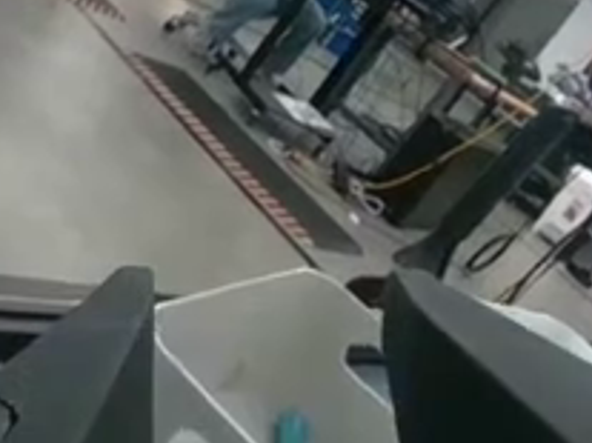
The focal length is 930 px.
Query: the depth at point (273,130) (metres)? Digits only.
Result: 4.43
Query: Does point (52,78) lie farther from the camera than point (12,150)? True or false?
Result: True
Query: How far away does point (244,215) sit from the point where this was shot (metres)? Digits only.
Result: 3.32
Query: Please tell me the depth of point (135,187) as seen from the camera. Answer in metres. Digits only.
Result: 2.93
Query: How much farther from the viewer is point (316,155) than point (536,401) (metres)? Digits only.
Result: 4.42
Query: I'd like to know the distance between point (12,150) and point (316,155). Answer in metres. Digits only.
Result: 2.11
